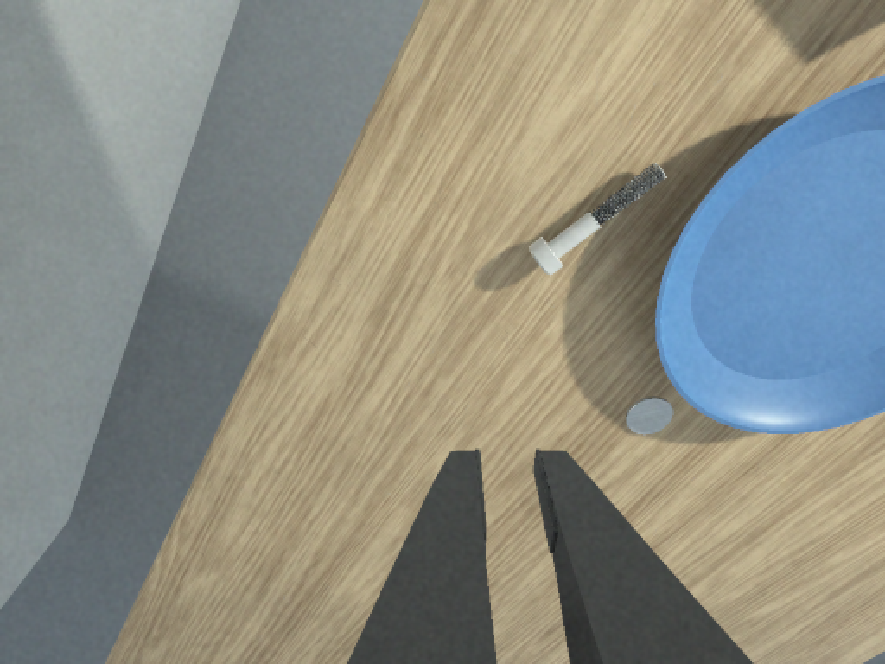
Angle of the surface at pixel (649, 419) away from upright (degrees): 90
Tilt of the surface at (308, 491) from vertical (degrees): 90
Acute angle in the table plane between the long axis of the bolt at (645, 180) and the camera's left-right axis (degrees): 41
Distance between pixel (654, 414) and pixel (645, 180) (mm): 125
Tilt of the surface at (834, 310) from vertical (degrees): 90
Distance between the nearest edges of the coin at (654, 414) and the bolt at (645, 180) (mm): 92
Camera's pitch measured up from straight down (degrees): 30
